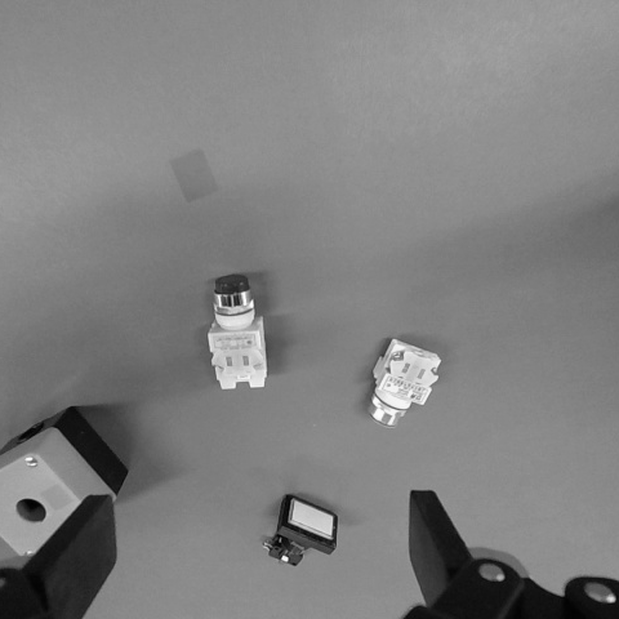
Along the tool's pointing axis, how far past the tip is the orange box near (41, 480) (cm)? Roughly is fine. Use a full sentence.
For the fingertips to be even with the orange box near (41, 480), the arm must advance 18 cm.
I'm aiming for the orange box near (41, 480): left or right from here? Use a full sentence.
The orange box near (41, 480) is positioned to the gripper's left.
